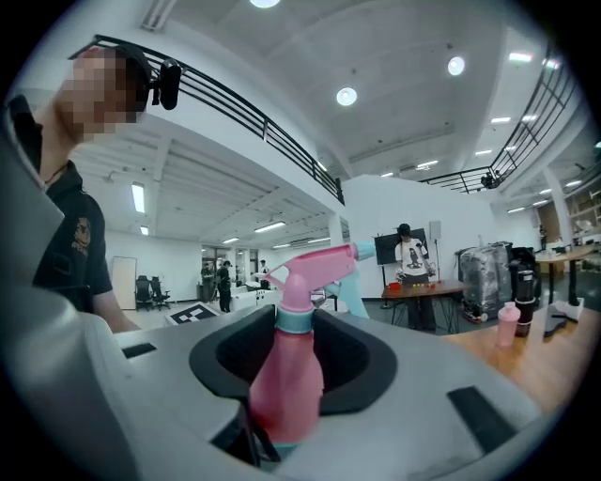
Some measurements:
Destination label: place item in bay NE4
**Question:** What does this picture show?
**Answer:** It shows a wide-angle view of a gripper holding a pink spray bottle in a large white room with several people and tables.

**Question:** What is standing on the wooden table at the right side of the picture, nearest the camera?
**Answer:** It is a small pink bottle.

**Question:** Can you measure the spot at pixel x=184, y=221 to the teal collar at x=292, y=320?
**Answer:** About 4.25 m

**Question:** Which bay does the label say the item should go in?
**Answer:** Bay NE4

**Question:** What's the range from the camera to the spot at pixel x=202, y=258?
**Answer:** About 4.83 m

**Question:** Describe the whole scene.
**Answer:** A gripper holds a pink spray bottle in the foreground of a large, bright indoor space with white walls and ceiling lights. A person in a dark shirt stands close by on the left, and other people are farther back in the room. There are wooden tables on the right and black railings along an upper level.

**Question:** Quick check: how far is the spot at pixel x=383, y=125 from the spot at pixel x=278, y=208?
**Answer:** About 4.52 m

